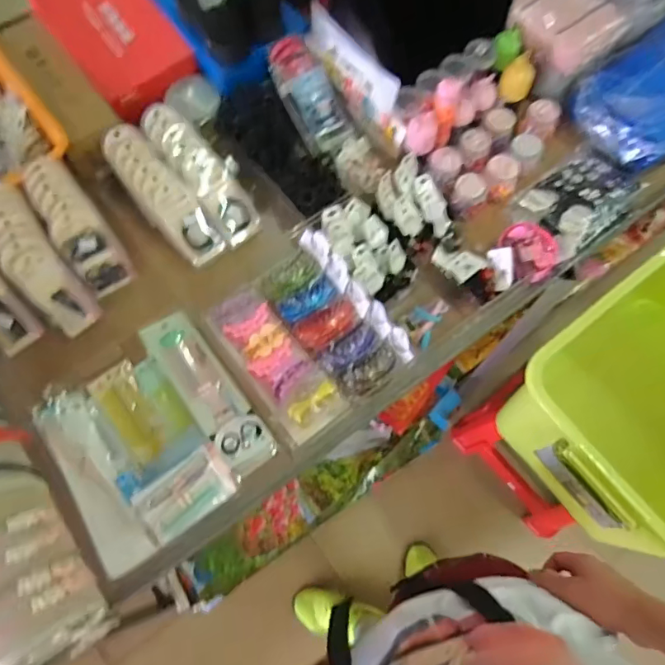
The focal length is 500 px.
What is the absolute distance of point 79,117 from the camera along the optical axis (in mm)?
902

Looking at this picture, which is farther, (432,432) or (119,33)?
(432,432)

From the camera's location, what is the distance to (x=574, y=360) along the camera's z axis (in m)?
1.346

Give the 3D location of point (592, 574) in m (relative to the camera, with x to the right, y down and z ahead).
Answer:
(0.284, 0.265, 0.542)

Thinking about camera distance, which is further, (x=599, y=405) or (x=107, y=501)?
(x=599, y=405)

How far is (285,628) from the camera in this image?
1.389 metres

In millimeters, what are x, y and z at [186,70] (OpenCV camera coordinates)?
(-283, -505, 975)

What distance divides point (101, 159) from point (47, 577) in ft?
2.321

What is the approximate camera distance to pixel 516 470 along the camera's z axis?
139.7 cm

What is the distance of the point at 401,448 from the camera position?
4.462ft

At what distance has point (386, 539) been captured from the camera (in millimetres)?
1515

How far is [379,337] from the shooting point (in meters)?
0.792

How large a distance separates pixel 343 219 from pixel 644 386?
0.909 metres

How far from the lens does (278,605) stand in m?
1.399

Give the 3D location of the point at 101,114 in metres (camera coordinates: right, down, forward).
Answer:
(-0.418, -0.395, 0.913)

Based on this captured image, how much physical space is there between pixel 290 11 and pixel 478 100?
1.279 feet

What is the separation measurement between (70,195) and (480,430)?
47.57 inches

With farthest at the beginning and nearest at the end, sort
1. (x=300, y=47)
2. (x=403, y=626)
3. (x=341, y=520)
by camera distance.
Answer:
1. (x=341, y=520)
2. (x=300, y=47)
3. (x=403, y=626)

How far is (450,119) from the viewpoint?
0.904 m

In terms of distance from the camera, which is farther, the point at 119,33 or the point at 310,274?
the point at 119,33

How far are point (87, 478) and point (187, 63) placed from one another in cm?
78.3

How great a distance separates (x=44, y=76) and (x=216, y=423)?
2.384ft

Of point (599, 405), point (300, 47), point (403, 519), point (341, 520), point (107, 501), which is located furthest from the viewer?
point (403, 519)
